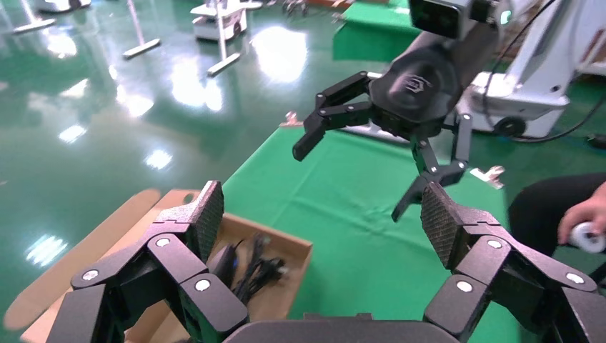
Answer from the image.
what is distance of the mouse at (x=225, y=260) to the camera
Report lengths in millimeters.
about 485 mm
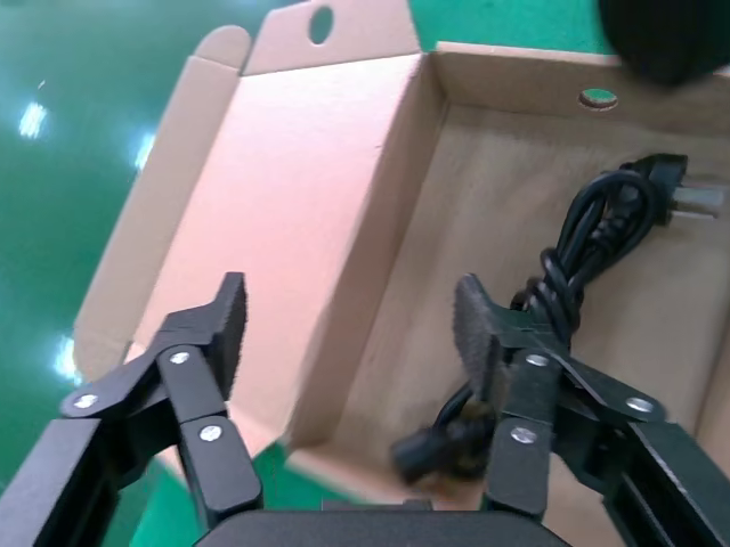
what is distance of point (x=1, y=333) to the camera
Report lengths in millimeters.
about 393 mm
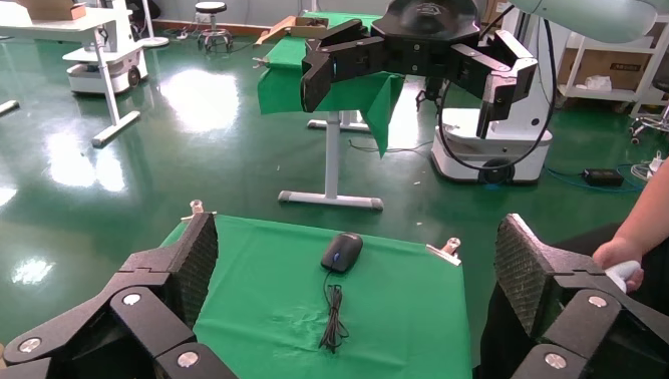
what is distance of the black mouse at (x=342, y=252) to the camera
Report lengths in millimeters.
about 813 mm
